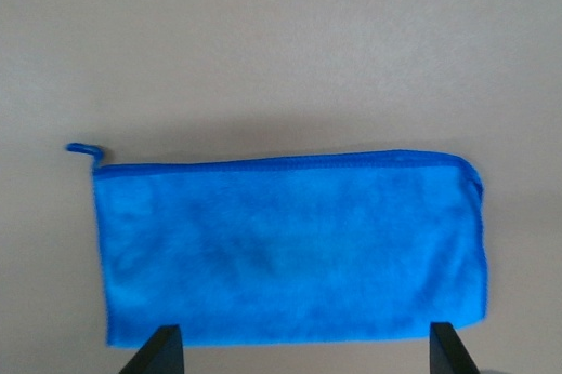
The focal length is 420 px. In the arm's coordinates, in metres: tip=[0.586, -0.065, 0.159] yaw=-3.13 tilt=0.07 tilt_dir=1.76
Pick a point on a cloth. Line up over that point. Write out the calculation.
Cloth: pixel (342, 246)
Where the gripper would land: (314, 224)
Error right in the image ≈ 0.021 m
Error up in the image ≈ -0.018 m
Image right, in the arm's axes = (cos(yaw), sin(yaw)) = (cos(-3.13), sin(-3.13)) = (-1.000, -0.012)
Image up, in the arm's axes = (-sin(yaw), cos(yaw)) = (0.012, -1.000)
Move = error right * image right + error up * image up = 0.021 * (-1.000, -0.012) + (-0.018) * (0.012, -1.000) = (-0.021, 0.018) m
Target = tip + move = (0.586, -0.065) + (-0.021, 0.018) = (0.565, -0.047) m
Length of the move = sqrt((-0.021)^2 + 0.018^2) = 0.028 m
Lined up already (within 0.02 m)? 0.028 >= 0.02, so no
